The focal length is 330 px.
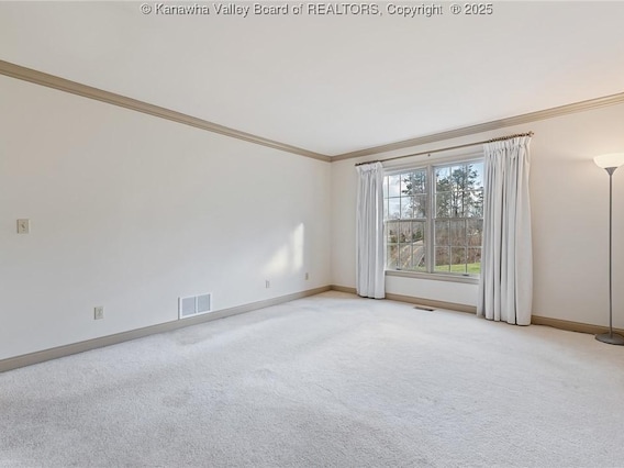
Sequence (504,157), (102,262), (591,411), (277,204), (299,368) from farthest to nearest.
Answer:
(277,204)
(504,157)
(102,262)
(299,368)
(591,411)

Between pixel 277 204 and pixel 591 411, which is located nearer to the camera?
pixel 591 411

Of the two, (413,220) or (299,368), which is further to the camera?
(413,220)

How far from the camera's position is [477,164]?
4.54m

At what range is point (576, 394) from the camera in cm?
223

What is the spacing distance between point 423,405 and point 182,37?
3.04 metres

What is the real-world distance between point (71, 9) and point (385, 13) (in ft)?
6.49

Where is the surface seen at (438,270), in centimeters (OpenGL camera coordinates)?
(193, -56, -492)

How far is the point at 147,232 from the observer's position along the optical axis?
3560 millimetres

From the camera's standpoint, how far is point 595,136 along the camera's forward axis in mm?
3522

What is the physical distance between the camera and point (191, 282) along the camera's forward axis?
3.96 meters

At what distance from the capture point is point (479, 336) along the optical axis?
3495 mm

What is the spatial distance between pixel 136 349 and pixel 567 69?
4692mm

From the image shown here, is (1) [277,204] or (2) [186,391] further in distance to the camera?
(1) [277,204]

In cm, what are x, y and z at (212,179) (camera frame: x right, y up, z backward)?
(-127, 70, -418)

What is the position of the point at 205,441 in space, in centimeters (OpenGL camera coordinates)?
(-58, -113, -179)

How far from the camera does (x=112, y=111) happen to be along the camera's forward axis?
3.30 meters

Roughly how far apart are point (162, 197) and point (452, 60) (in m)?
3.17

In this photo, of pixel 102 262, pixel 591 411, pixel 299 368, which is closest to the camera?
pixel 591 411

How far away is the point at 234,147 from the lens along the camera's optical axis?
446 cm

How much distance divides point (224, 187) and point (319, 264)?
2.34 meters

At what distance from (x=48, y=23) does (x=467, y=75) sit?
3224 mm

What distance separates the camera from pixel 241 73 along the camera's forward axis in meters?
2.85
